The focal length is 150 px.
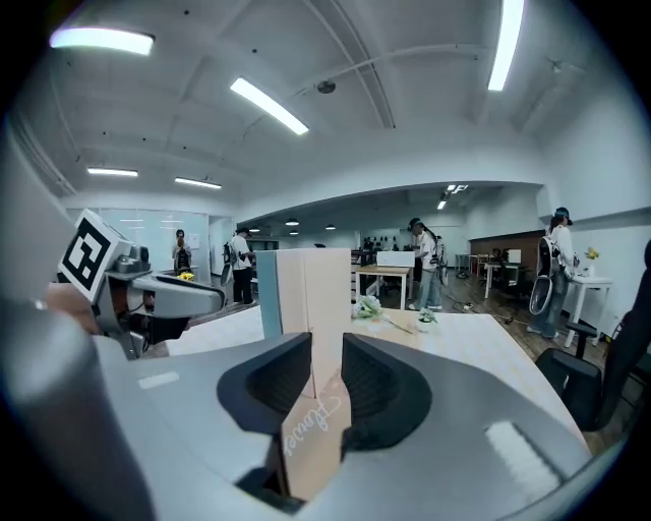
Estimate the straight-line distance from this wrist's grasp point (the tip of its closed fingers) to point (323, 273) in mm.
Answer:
212

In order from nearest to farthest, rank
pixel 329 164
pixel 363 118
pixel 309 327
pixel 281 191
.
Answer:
1. pixel 309 327
2. pixel 363 118
3. pixel 329 164
4. pixel 281 191

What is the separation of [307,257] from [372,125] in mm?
3568

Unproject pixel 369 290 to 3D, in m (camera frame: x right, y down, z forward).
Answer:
(0.926, 0.691, 3.305)

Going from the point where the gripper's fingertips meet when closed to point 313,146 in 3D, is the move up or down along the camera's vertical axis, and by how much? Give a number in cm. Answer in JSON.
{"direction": "up", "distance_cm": 270.5}

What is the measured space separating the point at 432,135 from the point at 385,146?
2.914ft

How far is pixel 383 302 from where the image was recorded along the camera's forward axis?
112.34 inches

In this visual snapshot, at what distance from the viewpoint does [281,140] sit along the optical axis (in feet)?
9.917

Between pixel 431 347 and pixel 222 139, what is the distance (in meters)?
4.738

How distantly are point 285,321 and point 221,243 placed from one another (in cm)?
618.6

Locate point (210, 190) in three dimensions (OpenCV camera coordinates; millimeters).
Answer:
(-3886, -2262, 4117)

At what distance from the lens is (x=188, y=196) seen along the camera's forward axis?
360.0cm

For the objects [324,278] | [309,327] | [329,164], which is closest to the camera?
[309,327]

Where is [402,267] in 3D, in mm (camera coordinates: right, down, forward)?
(1190, 126, 2323)

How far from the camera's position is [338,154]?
2.885m

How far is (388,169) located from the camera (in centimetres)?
242.5

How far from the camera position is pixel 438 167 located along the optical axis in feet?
6.502

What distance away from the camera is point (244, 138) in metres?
2.786

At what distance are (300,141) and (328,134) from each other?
69.3cm

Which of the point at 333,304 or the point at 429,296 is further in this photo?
the point at 429,296

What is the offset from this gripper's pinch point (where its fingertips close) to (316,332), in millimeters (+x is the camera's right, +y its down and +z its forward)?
(-15, 92, 182)

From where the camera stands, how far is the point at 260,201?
14.194ft

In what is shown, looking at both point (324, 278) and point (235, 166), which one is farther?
point (235, 166)

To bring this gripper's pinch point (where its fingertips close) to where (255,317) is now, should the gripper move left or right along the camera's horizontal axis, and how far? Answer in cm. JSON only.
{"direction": "left", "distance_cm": 34.4}

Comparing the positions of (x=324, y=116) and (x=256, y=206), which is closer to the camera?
(x=324, y=116)

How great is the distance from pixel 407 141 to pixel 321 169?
5.959 ft

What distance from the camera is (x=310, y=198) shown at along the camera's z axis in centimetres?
333.6
